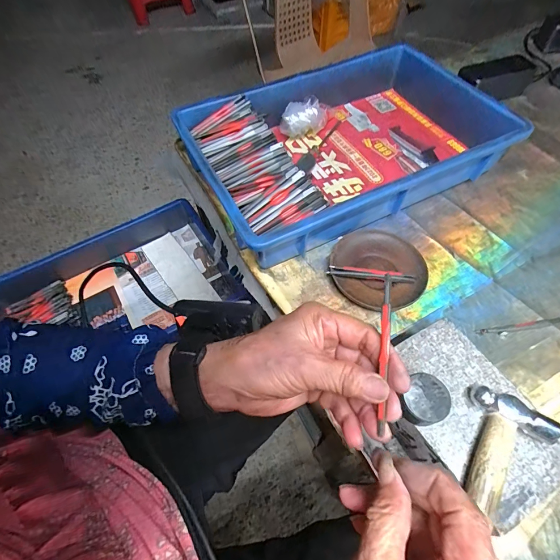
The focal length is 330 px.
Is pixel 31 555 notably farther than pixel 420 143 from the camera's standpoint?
No

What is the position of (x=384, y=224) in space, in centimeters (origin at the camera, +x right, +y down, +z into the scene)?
(14.4, -7.7, 45.5)

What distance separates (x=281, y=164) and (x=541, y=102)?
539 mm

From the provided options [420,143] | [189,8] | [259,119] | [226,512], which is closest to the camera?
[259,119]

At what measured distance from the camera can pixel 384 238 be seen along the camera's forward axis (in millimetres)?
421

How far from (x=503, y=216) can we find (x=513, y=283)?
113 mm

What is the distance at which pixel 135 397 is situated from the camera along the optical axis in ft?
0.765

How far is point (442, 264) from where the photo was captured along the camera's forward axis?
1.368 feet

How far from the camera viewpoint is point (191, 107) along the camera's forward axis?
0.463 m

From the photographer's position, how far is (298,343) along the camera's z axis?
0.211m

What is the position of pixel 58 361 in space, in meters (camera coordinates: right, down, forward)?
(-0.171, 0.063, 0.253)

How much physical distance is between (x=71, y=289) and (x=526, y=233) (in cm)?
79.5

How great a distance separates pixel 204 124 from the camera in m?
0.484

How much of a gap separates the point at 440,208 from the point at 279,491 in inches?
27.41

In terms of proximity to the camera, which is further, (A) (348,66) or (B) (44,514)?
(A) (348,66)

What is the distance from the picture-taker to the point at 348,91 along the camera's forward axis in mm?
587

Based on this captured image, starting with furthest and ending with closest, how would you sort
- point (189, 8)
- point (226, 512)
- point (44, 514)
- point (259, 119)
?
point (189, 8)
point (226, 512)
point (259, 119)
point (44, 514)

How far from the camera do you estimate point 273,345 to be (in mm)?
210

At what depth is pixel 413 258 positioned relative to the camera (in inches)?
16.32

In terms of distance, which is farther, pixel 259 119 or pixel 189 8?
pixel 189 8

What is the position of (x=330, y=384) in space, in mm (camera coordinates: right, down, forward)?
(32, 65, 205)

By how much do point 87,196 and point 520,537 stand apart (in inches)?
55.95

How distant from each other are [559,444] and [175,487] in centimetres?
33.7
